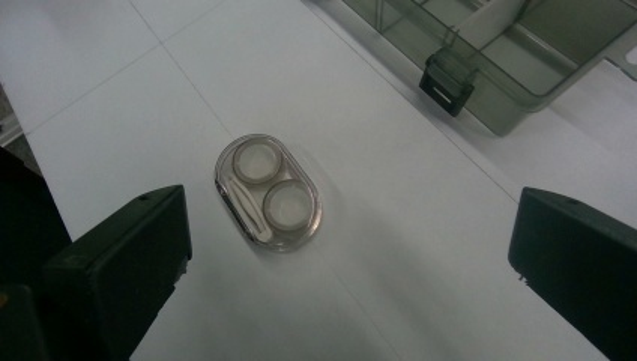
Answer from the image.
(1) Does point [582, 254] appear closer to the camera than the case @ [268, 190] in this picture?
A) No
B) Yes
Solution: B) Yes
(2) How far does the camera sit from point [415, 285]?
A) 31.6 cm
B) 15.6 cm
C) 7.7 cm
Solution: B) 15.6 cm
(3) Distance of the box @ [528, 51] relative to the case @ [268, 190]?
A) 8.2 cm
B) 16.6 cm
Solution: B) 16.6 cm
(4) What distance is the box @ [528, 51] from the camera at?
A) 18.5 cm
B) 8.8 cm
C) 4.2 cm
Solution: A) 18.5 cm
